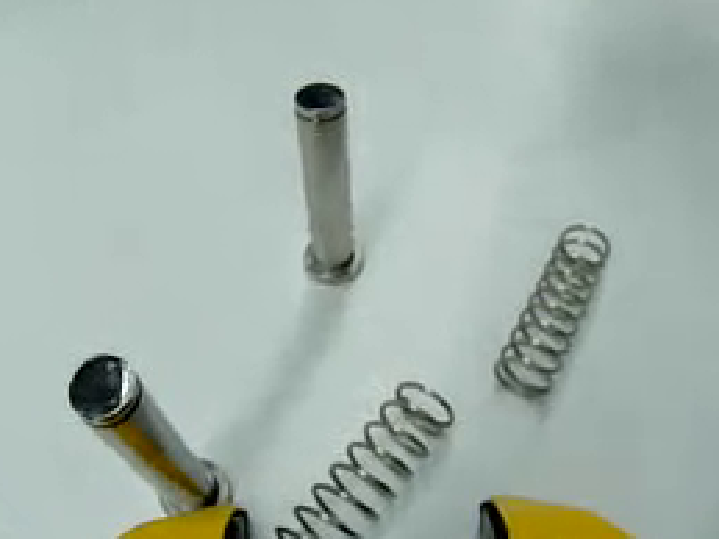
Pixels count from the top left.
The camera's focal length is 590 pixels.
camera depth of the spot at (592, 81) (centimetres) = 23
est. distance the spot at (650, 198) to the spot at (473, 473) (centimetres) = 12
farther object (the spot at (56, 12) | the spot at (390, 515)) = spot at (56, 12)
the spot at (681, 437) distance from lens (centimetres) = 13
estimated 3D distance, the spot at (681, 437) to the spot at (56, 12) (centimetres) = 36
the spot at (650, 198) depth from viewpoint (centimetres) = 19
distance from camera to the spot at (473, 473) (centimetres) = 13
